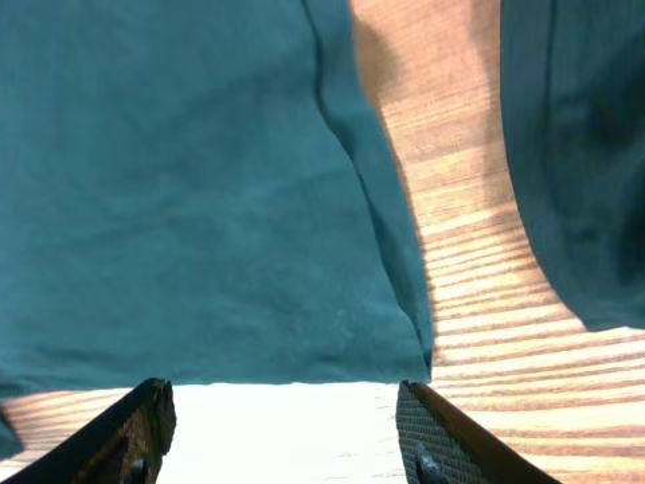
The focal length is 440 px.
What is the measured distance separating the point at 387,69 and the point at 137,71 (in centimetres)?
11.6

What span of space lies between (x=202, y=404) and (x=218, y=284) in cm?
9.7

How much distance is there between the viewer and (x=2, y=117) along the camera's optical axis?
229mm

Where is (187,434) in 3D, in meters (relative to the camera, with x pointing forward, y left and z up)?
(0.298, 0.095, -0.135)

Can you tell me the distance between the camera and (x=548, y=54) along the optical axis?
5.90 inches

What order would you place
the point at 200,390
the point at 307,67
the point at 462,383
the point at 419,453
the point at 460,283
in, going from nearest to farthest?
the point at 419,453
the point at 307,67
the point at 460,283
the point at 462,383
the point at 200,390

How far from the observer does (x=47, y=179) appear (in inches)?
9.34

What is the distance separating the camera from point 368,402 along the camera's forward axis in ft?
0.796

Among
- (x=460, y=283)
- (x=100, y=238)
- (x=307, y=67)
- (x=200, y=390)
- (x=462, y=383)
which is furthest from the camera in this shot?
(x=200, y=390)

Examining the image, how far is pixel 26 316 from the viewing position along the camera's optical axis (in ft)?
0.964

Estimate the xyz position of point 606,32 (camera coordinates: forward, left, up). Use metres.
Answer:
(0.144, -0.089, 0.066)

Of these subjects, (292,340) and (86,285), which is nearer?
(292,340)

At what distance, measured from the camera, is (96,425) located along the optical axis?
66 mm

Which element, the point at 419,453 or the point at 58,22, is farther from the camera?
the point at 58,22

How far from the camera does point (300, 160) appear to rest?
0.642ft

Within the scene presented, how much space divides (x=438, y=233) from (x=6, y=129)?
0.240 meters

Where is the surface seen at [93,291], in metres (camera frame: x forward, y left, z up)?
(0.264, 0.146, -0.031)

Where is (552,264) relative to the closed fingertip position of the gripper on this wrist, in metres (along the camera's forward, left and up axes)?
(0.074, -0.093, 0.026)

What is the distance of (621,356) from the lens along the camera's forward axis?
0.642 feet

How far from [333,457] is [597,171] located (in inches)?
8.31

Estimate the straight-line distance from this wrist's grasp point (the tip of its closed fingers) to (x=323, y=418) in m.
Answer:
0.176

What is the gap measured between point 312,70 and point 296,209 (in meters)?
0.062

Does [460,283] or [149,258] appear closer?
[460,283]

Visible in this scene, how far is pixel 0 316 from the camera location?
11.87 inches

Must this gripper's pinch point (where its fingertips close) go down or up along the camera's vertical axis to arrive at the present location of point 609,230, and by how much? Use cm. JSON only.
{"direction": "up", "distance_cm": 3.8}

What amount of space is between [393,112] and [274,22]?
0.198 ft

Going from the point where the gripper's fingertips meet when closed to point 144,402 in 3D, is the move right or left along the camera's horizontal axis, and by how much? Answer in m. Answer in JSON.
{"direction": "left", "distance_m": 0.024}
